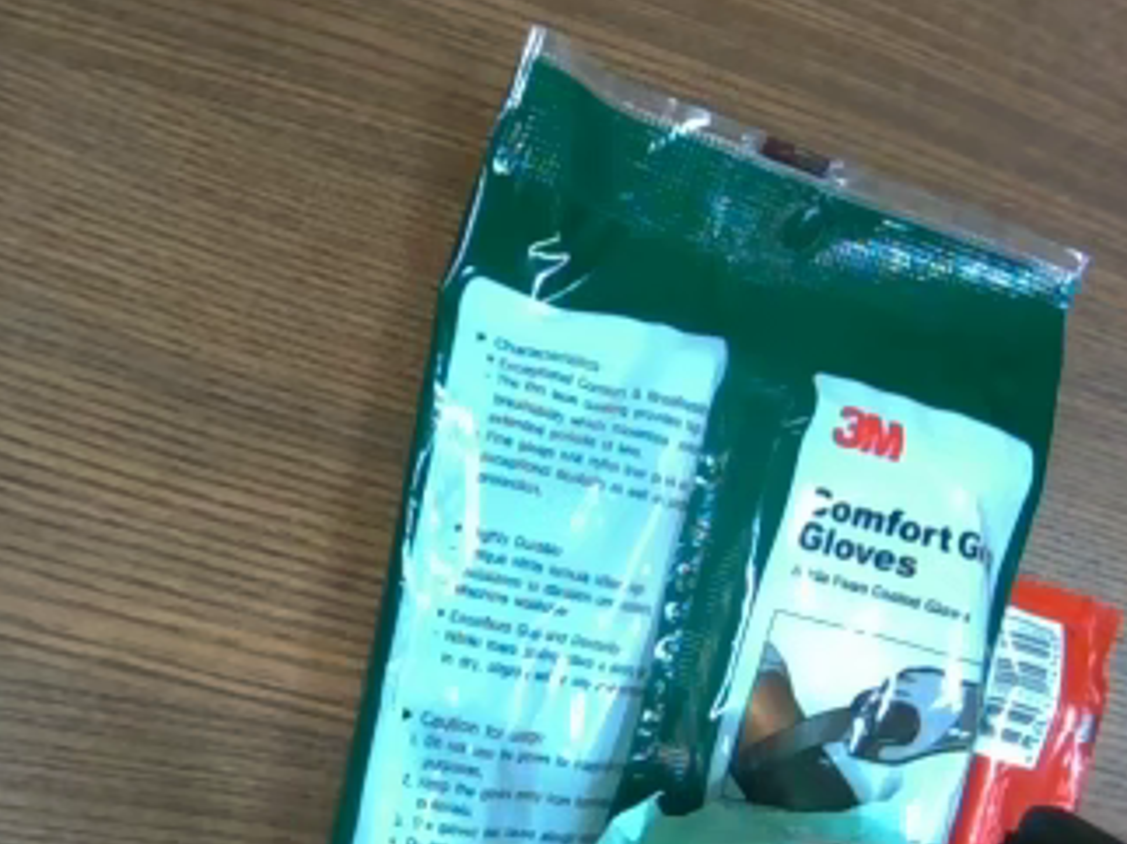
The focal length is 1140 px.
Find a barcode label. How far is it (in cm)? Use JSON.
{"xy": [1027, 649], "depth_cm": 23.8}
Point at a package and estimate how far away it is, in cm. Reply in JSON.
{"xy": [733, 320], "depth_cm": 21.3}
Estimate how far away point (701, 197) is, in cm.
21.4
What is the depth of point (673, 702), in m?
0.212
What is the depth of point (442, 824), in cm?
19.6
